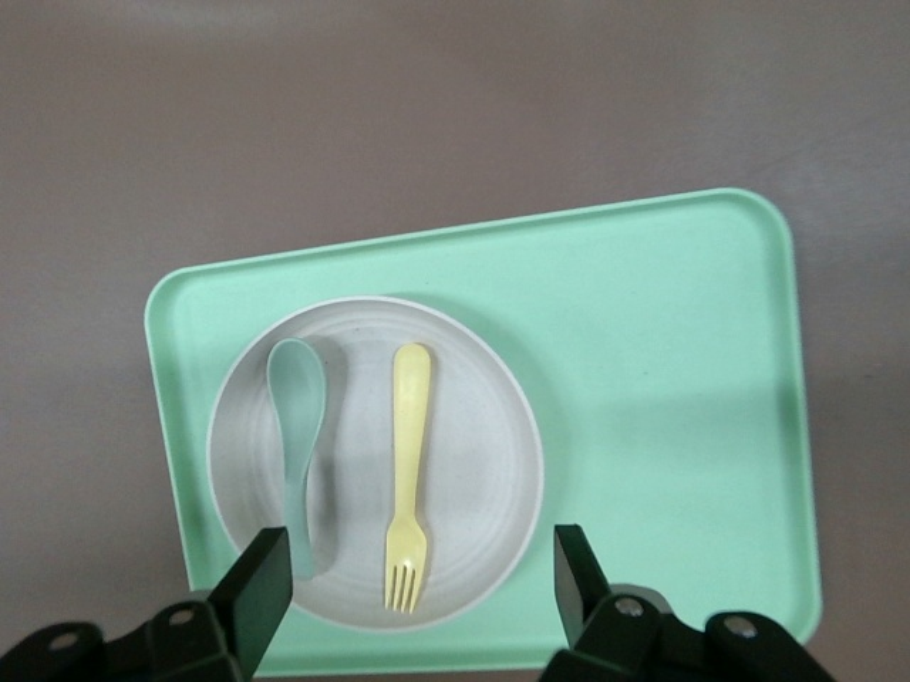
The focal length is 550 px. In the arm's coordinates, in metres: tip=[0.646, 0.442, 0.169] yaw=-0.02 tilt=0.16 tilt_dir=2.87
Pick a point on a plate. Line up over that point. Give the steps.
Plate: at (481, 468)
Where the gripper would land: (481, 423)
Gap right in the picture ≈ 0.000 m
Gap up in the picture ≈ -0.028 m
Picture right, in the arm's axes = (cos(yaw), sin(yaw)) = (cos(-0.02), sin(-0.02)) = (1.000, -0.020)
Picture up, in the arm's axes = (-sin(yaw), cos(yaw)) = (0.020, 1.000)
Move = gap right × picture right + gap up × picture up = 0.000 × (1.000, -0.020) + (-0.028) × (0.020, 1.000) = (-0.001, -0.028) m
Goal = tip + move = (0.646, 0.442) + (-0.001, -0.028) = (0.645, 0.414) m
Length of the move = √((-0.001)² + (-0.028)²) = 0.028 m
Lined up before the move (within 0.02 m)? 0.028 ≥ 0.02, so no
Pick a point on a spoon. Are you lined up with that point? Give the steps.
Spoon: at (295, 365)
Where the gripper would land: (481, 423)
Gap right in the picture ≈ -0.110 m
Gap up in the picture ≈ 0.034 m
Picture right, in the arm's axes = (cos(yaw), sin(yaw)) = (cos(-0.02), sin(-0.02)) = (1.000, -0.020)
Picture up, in the arm's axes = (-sin(yaw), cos(yaw)) = (0.020, 1.000)
Move = gap right × picture right + gap up × picture up = -0.110 × (1.000, -0.020) + 0.034 × (0.020, 1.000) = (-0.109, 0.036) m
Goal = tip + move = (0.646, 0.442) + (-0.109, 0.036) = (0.537, 0.478) m
Length of the move = √((-0.109)² + 0.036²) = 0.115 m
Lined up (within 0.02 m)? 0.115 ≥ 0.02, so no
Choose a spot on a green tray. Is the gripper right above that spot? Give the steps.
Green tray: at (643, 318)
Where the gripper would land: (481, 423)
Gap right in the picture ≈ 0.092 m
Gap up in the picture ≈ 0.061 m
Picture right, in the arm's axes = (cos(yaw), sin(yaw)) = (cos(-0.02), sin(-0.02)) = (1.000, -0.020)
Picture up, in the arm's axes = (-sin(yaw), cos(yaw)) = (0.020, 1.000)
Move = gap right × picture right + gap up × picture up = 0.092 × (1.000, -0.020) + 0.061 × (0.020, 1.000) = (0.093, 0.059) m
Goal = tip + move = (0.646, 0.442) + (0.093, 0.059) = (0.739, 0.501) m
Length of the move = √(0.093² + 0.059²) = 0.110 m
Lined up (within 0.02 m)? 0.110 ≥ 0.02, so no
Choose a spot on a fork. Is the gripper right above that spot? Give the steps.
Fork: at (405, 540)
Where the gripper would land: (481, 423)
Gap right in the picture ≈ -0.046 m
Gap up in the picture ≈ -0.072 m
Picture right, in the arm's axes = (cos(yaw), sin(yaw)) = (cos(-0.02), sin(-0.02)) = (1.000, -0.020)
Picture up, in the arm's axes = (-sin(yaw), cos(yaw)) = (0.020, 1.000)
Move = gap right × picture right + gap up × picture up = -0.046 × (1.000, -0.020) + (-0.072) × (0.020, 1.000) = (-0.047, -0.071) m
Goal = tip + move = (0.646, 0.442) + (-0.047, -0.071) = (0.599, 0.371) m
Length of the move = √((-0.047)² + (-0.071)²) = 0.085 m
Lined up (within 0.02 m)? 0.085 ≥ 0.02, so no
